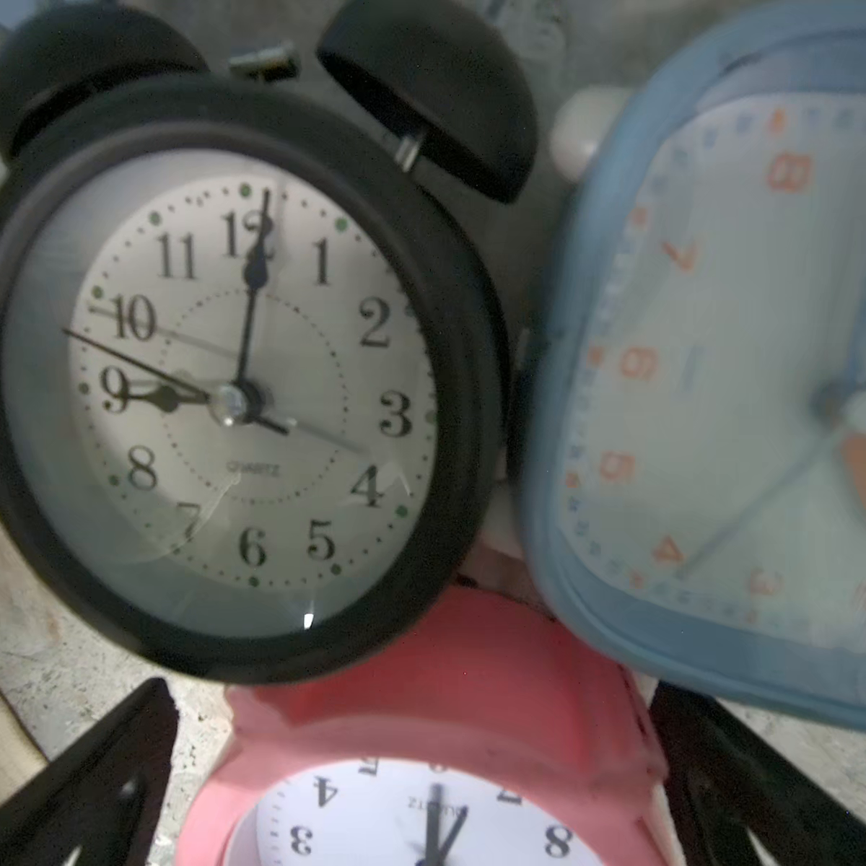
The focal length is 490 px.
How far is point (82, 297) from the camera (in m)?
0.075
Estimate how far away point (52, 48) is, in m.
0.074
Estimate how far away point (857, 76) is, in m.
0.062
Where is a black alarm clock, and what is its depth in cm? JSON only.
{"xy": [231, 347], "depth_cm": 7.4}
